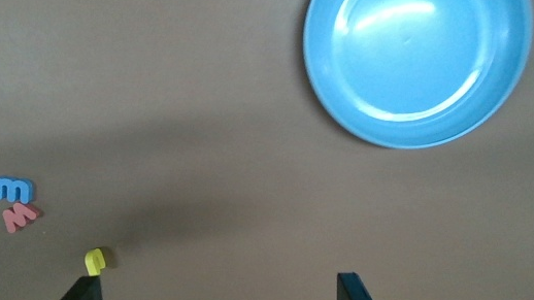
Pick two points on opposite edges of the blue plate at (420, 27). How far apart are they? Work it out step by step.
True span: about 19.7 cm
Edge pixels: (304, 32), (531, 32)
Span in pixels = 531 - 304 = 227 px
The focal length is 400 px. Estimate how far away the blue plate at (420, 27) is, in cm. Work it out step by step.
Distance from the camera = focal length * true span / span in pixels = 400 * 19.7 / 227 = 34.7 cm
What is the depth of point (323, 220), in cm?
40.5
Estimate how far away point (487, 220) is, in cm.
40.0
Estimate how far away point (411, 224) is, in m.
0.403
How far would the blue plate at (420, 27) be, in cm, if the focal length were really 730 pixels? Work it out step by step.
Distance from the camera = focal length * true span / span in pixels = 730 * 19.7 / 227 = 63.4 cm
